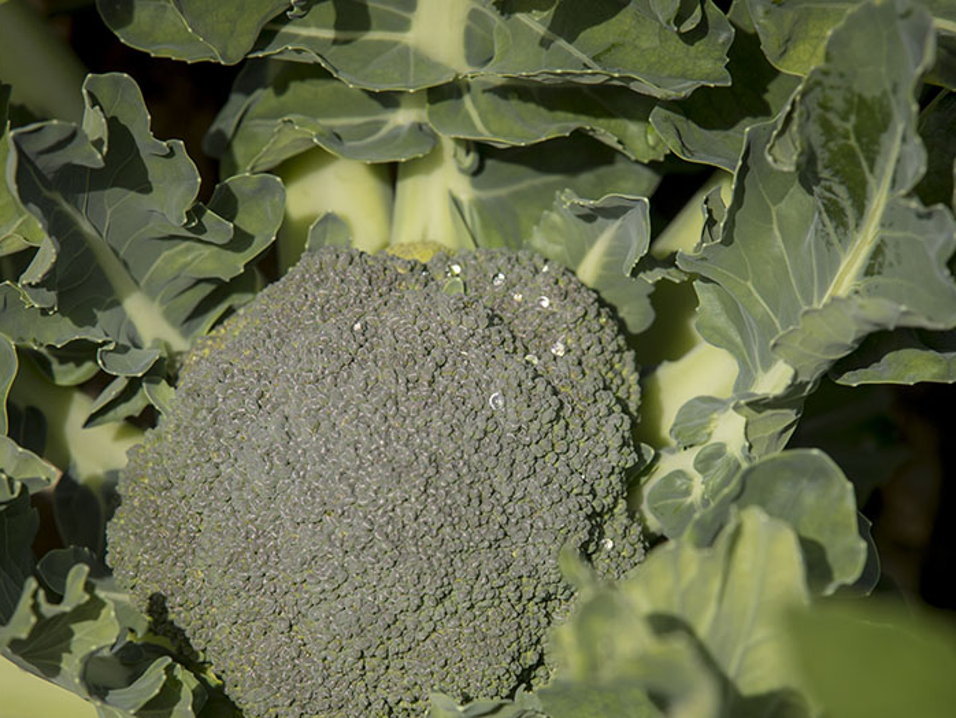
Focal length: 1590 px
dist the green leaf at pixel (410, 118) to the broccoli crown at pixel (384, 484) - 0.133 metres
depth to point (910, 274) - 0.387 metres
3D dist point (910, 274) to point (604, 218) - 0.109 metres
line length point (249, 480) to point (362, 137) - 0.123 metres
viewer distance to the green leaf at pixel (410, 118) - 0.493 metres
shallower of point (362, 137) and the broccoli crown - the broccoli crown
